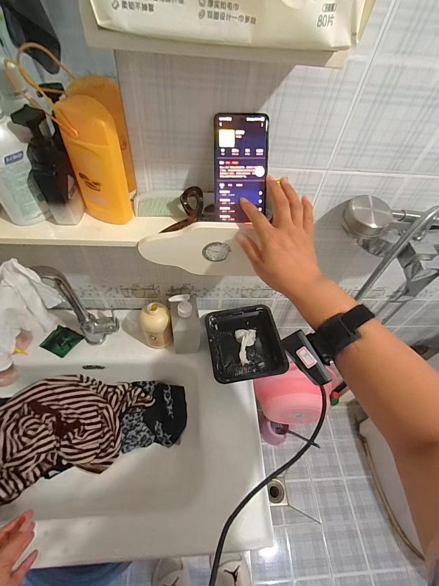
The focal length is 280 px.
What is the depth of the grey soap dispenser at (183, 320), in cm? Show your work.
Edges: (182, 294), (189, 353)
Physical size parallel to the image plane ≈ 13.8 cm
Size in pixels = √((189 - 182)² + (353 - 294)²) = 59 px
Distance from the camera = focal length × physical size / size in pixels = 280 × 13.8 / 59 = 65.5 cm
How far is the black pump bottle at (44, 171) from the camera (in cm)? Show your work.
Edges: (26, 104), (72, 225)
Physical size parallel to the image plane ≈ 18.3 cm
Size in pixels = √((72 - 26)² + (225 - 104)²) = 129 px
Distance from the camera = focal length × physical size / size in pixels = 280 × 18.3 / 129 = 39.7 cm
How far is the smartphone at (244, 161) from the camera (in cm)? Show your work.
Edges: (241, 113), (241, 223)
Physical size parallel to the image plane ≈ 16.1 cm
Size in pixels = 223 - 113 = 110 px
Distance from the camera = focal length × physical size / size in pixels = 280 × 16.1 / 110 = 41.0 cm
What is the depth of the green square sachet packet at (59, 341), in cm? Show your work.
Edges: (40, 346), (84, 337)
Physical size parallel to the image plane ≈ 11.5 cm
Size in pixels = √((84 - 40)² + (346 - 337)²) = 45 px
Distance from the camera = focal length × physical size / size in pixels = 280 × 11.5 / 45 = 71.6 cm
